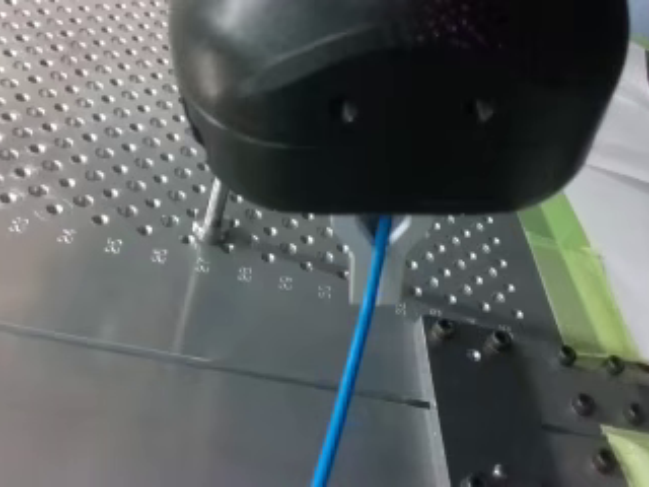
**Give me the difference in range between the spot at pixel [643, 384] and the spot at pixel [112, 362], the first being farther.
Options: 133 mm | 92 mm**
92 mm

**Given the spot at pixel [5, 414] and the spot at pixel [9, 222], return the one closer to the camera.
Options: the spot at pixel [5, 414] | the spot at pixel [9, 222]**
the spot at pixel [5, 414]

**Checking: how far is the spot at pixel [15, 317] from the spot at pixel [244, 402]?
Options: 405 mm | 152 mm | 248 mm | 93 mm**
93 mm

